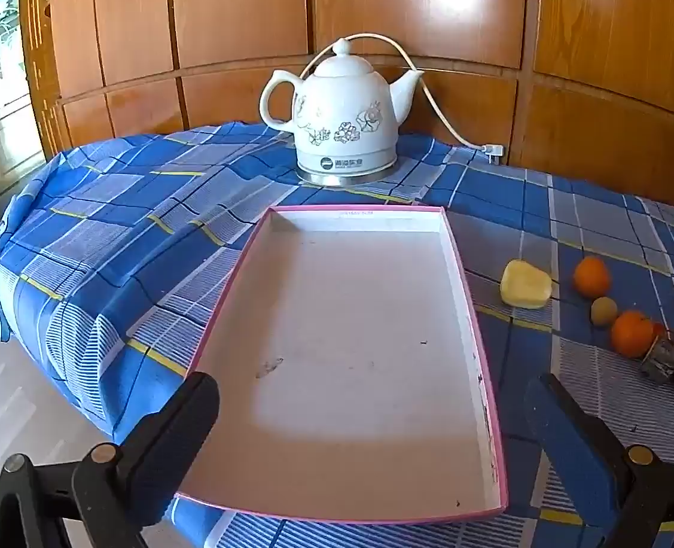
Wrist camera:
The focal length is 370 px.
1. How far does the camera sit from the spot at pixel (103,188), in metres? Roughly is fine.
0.59 metres
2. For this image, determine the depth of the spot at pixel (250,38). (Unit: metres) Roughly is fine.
0.62 metres
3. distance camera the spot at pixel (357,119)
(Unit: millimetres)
437 millimetres
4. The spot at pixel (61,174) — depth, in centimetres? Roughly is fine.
65 centimetres
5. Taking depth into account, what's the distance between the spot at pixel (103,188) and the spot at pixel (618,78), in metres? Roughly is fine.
0.92 metres
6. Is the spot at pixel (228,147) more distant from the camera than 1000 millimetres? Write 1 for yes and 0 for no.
0
